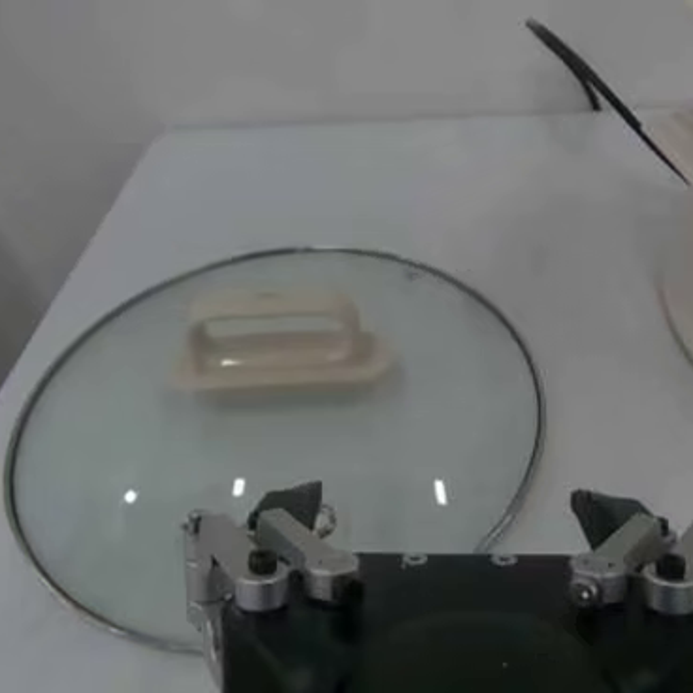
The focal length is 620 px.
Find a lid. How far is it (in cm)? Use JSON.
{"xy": [302, 366], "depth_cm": 30.7}
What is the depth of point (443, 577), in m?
0.151
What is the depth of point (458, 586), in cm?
14.8
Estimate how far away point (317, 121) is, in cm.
60.5
